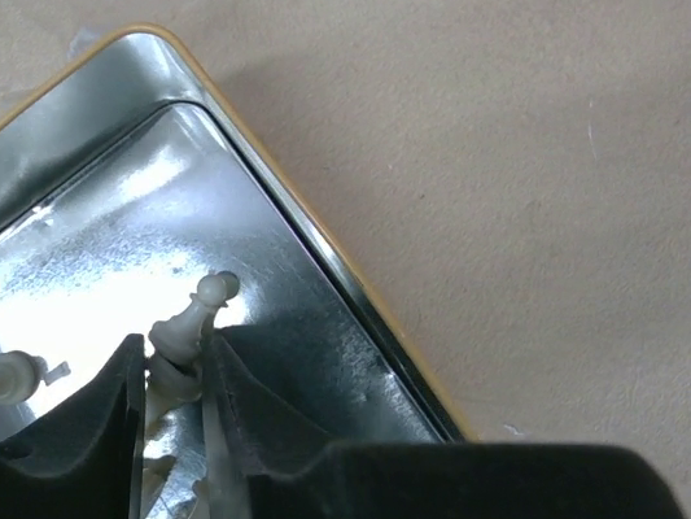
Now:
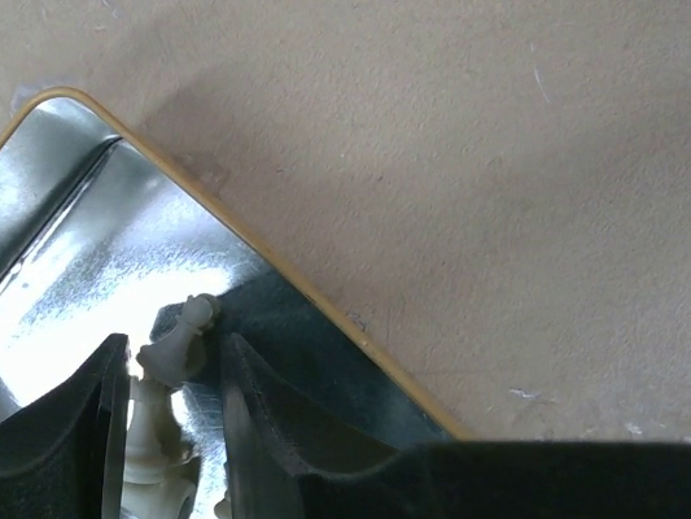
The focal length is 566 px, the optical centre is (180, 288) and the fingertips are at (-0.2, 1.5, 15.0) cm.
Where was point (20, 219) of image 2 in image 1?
[53, 161]
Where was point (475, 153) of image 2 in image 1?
[517, 192]
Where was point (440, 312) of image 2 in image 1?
[452, 336]
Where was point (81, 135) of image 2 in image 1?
[143, 86]
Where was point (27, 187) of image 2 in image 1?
[77, 125]
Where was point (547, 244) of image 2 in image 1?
[567, 292]
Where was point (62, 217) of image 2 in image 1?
[97, 168]
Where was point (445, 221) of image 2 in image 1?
[475, 250]
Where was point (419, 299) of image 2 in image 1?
[435, 319]
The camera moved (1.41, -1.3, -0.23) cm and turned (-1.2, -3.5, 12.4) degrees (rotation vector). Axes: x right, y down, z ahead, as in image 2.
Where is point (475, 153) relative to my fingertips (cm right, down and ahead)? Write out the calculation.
Match in image 1: (517, 192)
Lens distortion: small
With the camera's turn undone = (517, 192) rotated by (1.2, 3.5, -12.4) degrees = (536, 99)
Parallax in x = 536 − 475 = 61 px
Pixels from centre = 536 − 180 = 356 px
Depth = (focal length × move right − pixels from centre × move ahead) ÷ parallax = (566 × 1.41 − 356 × (-0.23)) ÷ 61 = (798.06 − (-81.88)) ÷ 61 = 879.94 ÷ 61 = 14.4 cm
Right of the camera = (x − centre x) × depth ÷ focal length = (475 − 180) × 14.4 ÷ 566 = 7.5 cm
Down from the camera = (y − centre y) × depth ÷ focal length = (153 − 288) × 14.4 ÷ 566 = -3.4 cm
Offset = (right, down, depth) − fingertips = (7.5, -3.4, 14.4) − (-0.2, 1.5, 15.0) = (7.7, -4.9, -0.6) cm
Between the fingers? no
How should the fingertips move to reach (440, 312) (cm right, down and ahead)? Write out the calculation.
Match in image 1: (452, 336)
Lens distortion: small
With the camera's turn undone = (452, 336) rotated by (1.2, 3.5, -12.4) degrees = (498, 260)
Parallax in x = 498 − 440 = 58 px
Pixels from centre = 498 − 180 = 318 px
Depth = (focal length × move right − pixels from centre × move ahead) ÷ parallax = (566 × 1.41 − 318 × (-0.23)) ÷ 58 = (798.06 − (-73.14)) ÷ 58 = 871.2 ÷ 58 = 15.0 cm
Right of the camera = (x − centre x) × depth ÷ focal length = (440 − 180) × 15.0 ÷ 566 = 6.9 cm
Down from the camera = (y − centre y) × depth ÷ focal length = (312 − 288) × 15.0 ÷ 566 = 0.6 cm
Offset = (right, down, depth) − fingertips = (6.9, 0.6, 15.0) − (-0.2, 1.5, 15.0) = (7.1, -0.9, 0.0) cm
Between the fingers? no
